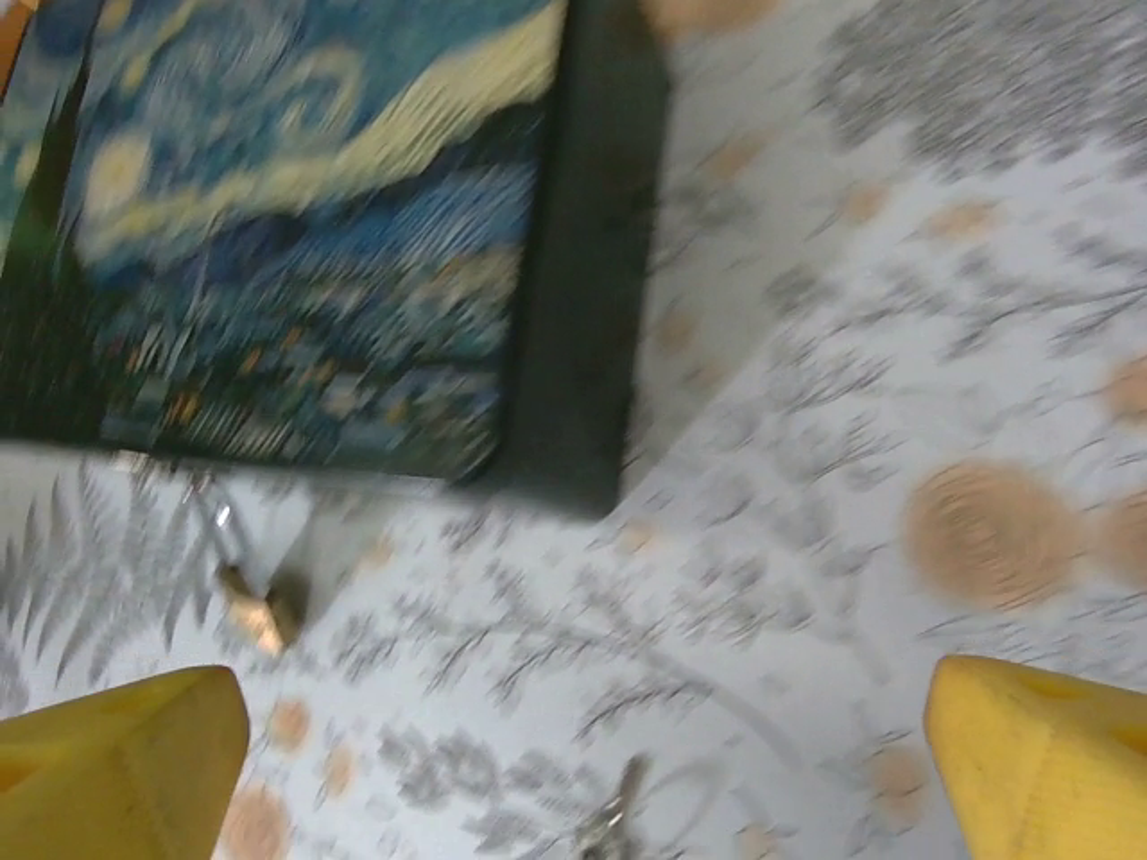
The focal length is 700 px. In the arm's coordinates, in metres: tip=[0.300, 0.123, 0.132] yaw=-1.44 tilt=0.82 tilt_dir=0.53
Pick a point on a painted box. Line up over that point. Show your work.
Painted box: at (328, 237)
Going straight down, the gripper lands at: (743, 667)
Offset right in the picture ≈ -0.081 m
Offset up in the picture ≈ 0.107 m
Picture right, in the arm's axes = (cos(yaw), sin(yaw)) = (cos(-1.44), sin(-1.44)) = (0.130, -0.991)
Picture up, in the arm's axes = (-sin(yaw), cos(yaw)) = (0.991, 0.130)
Move = offset right · picture right + offset up · picture up = -0.081 · (0.130, -0.991) + 0.107 · (0.991, 0.130) = (0.096, 0.094) m
New position = tip + move = (0.300, 0.123) + (0.096, 0.094) = (0.396, 0.217) m
Distance to move = √(0.096² + 0.094²) = 0.134 m
Already lined up (within 0.02 m)? 0.134 ≥ 0.02, so no
